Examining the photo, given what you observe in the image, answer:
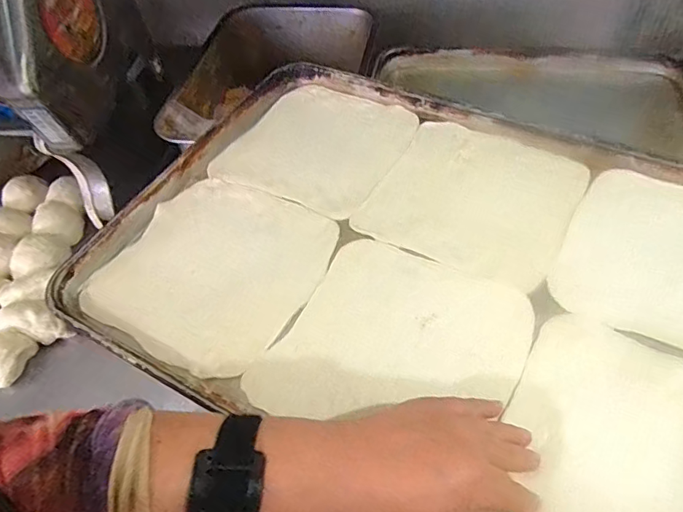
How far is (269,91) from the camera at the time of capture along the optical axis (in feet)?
2.03

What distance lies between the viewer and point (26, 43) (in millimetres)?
542

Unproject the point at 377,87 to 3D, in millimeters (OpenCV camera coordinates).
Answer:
(44, -202, 584)

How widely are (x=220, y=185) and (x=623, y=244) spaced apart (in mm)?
399

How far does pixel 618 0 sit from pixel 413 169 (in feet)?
2.10

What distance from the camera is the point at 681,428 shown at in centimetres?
33.3

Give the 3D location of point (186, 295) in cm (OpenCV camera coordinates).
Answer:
(-13.9, 3.6, 45.4)

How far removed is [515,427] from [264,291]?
0.776ft

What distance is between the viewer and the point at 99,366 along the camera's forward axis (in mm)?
661

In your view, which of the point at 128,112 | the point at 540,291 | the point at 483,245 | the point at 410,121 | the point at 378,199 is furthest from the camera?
the point at 128,112

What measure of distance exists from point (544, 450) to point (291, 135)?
1.365 ft

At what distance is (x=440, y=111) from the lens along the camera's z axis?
0.56m

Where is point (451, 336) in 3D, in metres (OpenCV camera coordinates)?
(0.089, 0.065, 0.393)

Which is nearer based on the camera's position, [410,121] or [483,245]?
[483,245]

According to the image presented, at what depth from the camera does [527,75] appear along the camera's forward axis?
2.123ft

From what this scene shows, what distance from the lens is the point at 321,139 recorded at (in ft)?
1.85

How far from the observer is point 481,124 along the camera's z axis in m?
0.54

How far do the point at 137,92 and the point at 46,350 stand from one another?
384mm

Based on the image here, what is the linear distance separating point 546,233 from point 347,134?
0.25 metres

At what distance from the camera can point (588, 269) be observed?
416 millimetres

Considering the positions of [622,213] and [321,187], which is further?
[321,187]

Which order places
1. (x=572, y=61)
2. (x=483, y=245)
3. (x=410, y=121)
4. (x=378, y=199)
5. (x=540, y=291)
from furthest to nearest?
(x=572, y=61) → (x=410, y=121) → (x=378, y=199) → (x=483, y=245) → (x=540, y=291)

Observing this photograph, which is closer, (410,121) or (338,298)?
(338,298)
